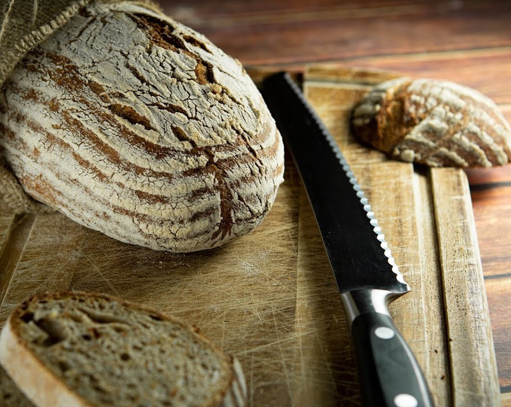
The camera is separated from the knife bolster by 16.9 inches.
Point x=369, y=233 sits 18.7 inches from the camera.
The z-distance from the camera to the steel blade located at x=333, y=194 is 19.7 inches.
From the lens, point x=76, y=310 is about 16.3 inches away.
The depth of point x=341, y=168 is 20.3 inches.
